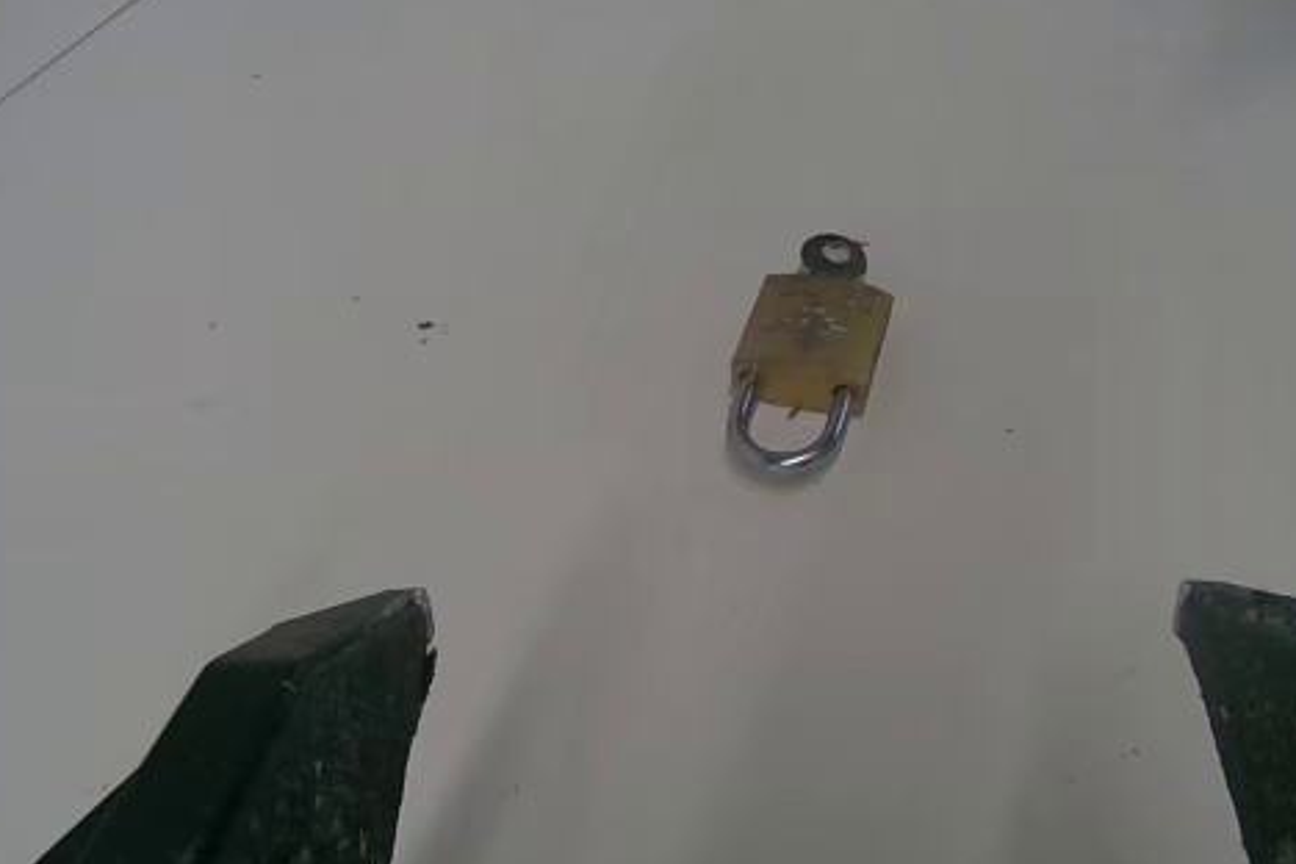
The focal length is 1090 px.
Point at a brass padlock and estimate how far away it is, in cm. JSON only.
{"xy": [815, 330], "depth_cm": 18.2}
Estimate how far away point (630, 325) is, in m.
0.20
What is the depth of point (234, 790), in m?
0.07
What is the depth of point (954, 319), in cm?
19.4
